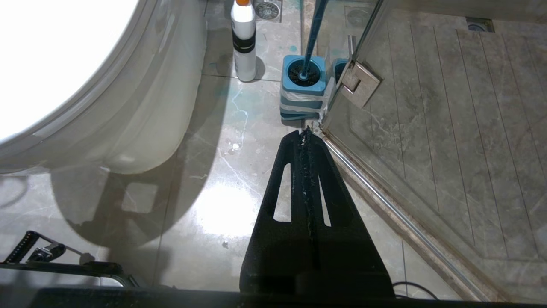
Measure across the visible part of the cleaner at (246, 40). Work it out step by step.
Actual size: about 5.4 cm
Edge pixels: (232, 41), (255, 40)
Size in the image = sqrt((255 - 232)^2 + (41 - 40)^2) = 23 px
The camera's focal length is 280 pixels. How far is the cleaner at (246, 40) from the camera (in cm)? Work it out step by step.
Distance from the camera = focal length * actual size / size in the image = 280 * 5.4 / 23 = 65.7 cm
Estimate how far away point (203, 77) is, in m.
0.82
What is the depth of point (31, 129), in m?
0.29
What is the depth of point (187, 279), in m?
0.63
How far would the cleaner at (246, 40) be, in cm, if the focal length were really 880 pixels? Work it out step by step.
Distance from the camera = focal length * actual size / size in the image = 880 * 5.4 / 23 = 206.6 cm
